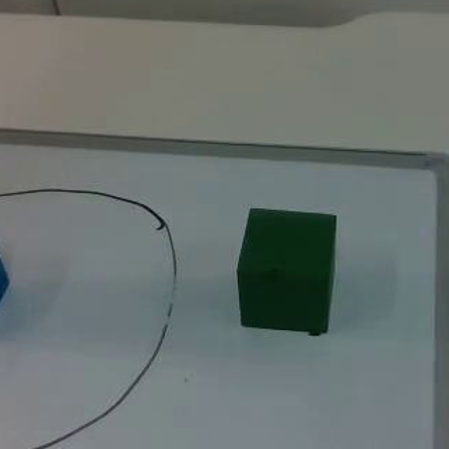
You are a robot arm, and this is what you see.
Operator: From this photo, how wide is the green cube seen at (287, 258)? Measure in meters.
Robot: approx. 0.050 m
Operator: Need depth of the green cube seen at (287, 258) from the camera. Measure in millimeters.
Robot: approx. 454 mm
